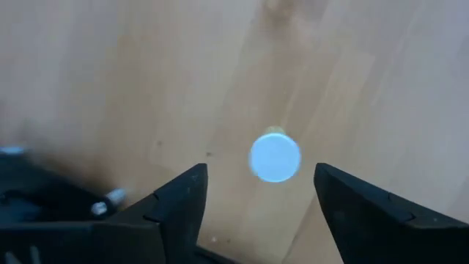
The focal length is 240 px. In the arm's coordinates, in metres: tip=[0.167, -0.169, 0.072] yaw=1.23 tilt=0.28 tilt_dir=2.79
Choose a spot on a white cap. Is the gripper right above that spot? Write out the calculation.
White cap: pixel (275, 173)
Where the gripper would land: (250, 153)
Gap right in the picture: about 0.009 m
Gap up in the picture: about -0.002 m
Picture right, in the arm's axes = (cos(yaw), sin(yaw)) = (cos(1.23), sin(1.23)) = (0.334, 0.942)
Picture up, in the arm's axes = (-sin(yaw), cos(yaw)) = (-0.942, 0.334)
Move = gap right * picture right + gap up * picture up = 0.009 * (0.334, 0.942) + (-0.002) * (-0.942, 0.334) = (0.005, 0.008) m
New position = tip + move = (0.167, -0.169) + (0.005, 0.008) = (0.172, -0.161) m
Distance to move = sqrt(0.005^2 + 0.008^2) = 0.009 m
Lined up (within 0.02 m)? 0.009 < 0.02, so yes
